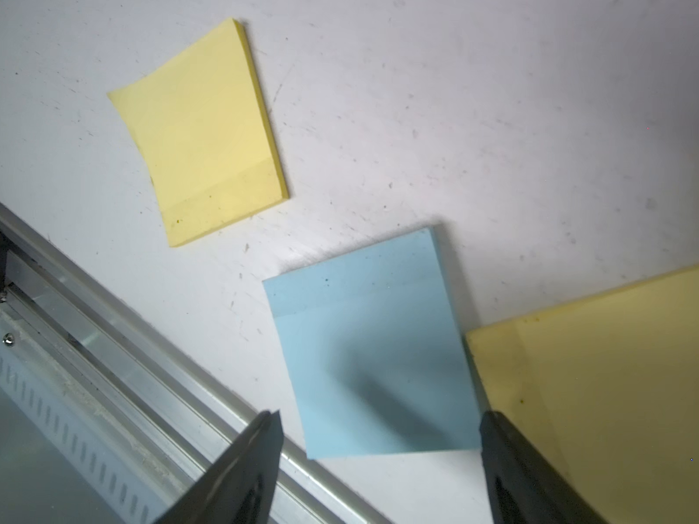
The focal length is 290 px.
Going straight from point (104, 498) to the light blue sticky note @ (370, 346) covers 10 inches.
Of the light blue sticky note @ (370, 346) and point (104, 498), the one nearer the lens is the light blue sticky note @ (370, 346).
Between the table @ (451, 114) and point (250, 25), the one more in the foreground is the table @ (451, 114).
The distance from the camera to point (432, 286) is 4 inches.
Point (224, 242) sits 6 inches from the camera.
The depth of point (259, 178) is 5 inches.
